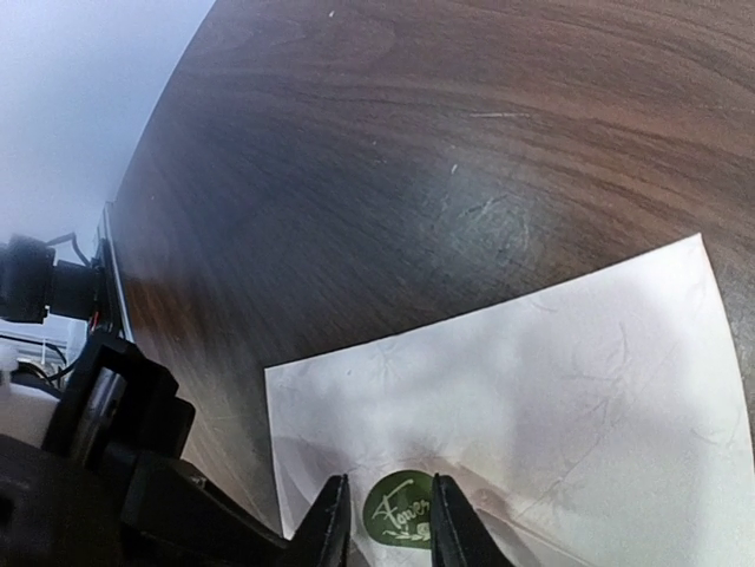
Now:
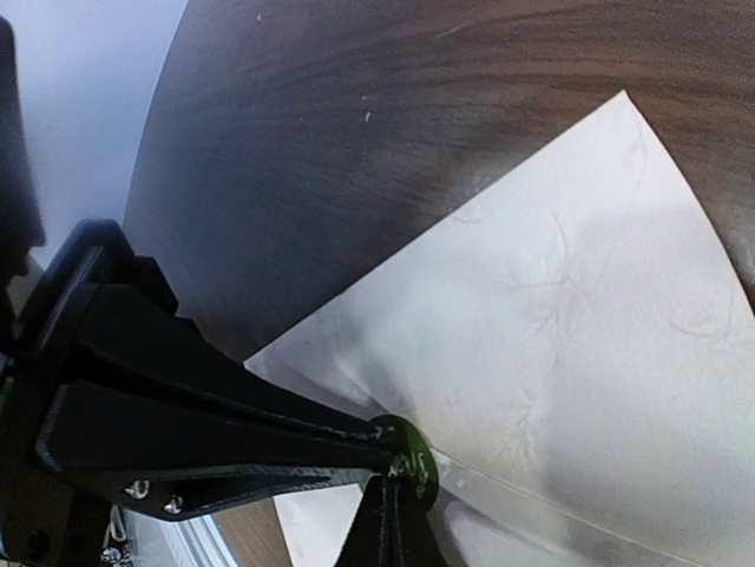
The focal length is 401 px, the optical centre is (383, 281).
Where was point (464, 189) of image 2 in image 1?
[543, 271]
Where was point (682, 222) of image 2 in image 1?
[719, 356]
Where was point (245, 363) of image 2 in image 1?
[268, 370]
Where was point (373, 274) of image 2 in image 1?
[436, 326]
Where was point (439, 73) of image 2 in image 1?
[538, 154]
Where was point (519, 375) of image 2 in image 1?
[561, 446]
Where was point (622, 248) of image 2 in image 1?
[669, 365]
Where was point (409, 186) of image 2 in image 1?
[490, 254]
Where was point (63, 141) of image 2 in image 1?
[81, 79]
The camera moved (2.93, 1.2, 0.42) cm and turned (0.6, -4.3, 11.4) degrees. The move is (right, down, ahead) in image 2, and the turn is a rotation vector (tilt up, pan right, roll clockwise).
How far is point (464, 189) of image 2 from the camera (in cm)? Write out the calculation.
In image 1: (543, 271)
Lens distortion: too large to triangulate
Depth by eye ≈ 9.1 cm
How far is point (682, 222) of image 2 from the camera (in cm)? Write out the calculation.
In image 1: (719, 356)
Lens distortion: too large to triangulate
Depth by eye ≈ 5.6 cm
